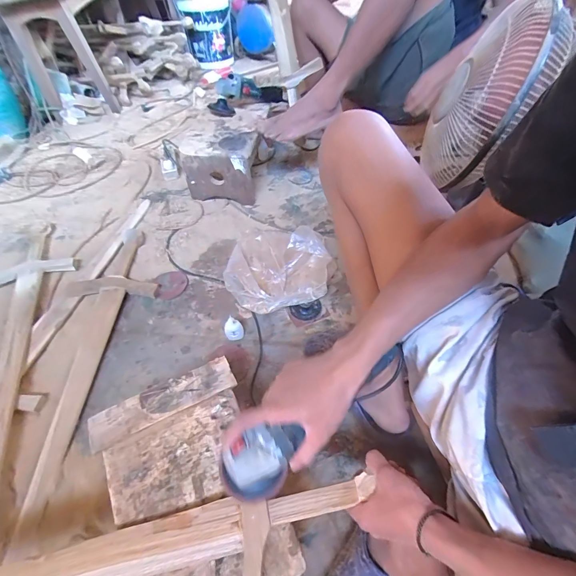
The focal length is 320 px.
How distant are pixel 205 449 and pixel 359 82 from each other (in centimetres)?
108.2

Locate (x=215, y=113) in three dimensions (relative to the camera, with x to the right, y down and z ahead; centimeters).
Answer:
(-24.3, -59.0, 107.7)

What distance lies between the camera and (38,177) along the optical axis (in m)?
1.216

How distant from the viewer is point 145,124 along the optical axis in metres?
1.442

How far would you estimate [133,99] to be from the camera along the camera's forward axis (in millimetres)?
1577

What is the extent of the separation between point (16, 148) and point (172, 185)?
0.772 m

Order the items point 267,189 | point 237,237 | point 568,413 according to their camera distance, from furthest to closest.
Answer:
point 267,189 > point 237,237 > point 568,413

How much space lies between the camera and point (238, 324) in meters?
0.755

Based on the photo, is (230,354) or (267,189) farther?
(267,189)

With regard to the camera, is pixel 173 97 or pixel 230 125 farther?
pixel 173 97

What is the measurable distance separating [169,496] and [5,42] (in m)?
2.355

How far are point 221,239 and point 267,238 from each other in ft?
0.633

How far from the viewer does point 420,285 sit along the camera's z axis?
38.7 cm

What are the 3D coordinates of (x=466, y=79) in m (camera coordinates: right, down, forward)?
(0.342, -0.399, 0.613)

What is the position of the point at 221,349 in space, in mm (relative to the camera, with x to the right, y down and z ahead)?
(-161, 149, 779)

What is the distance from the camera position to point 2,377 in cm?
71.5

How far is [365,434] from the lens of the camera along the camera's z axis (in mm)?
655

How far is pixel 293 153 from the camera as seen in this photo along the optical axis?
1.314 metres

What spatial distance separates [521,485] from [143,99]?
196.1 cm

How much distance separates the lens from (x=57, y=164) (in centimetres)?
125.5

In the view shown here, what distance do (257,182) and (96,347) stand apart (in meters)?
0.751

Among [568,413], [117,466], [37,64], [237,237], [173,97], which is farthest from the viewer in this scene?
[173,97]
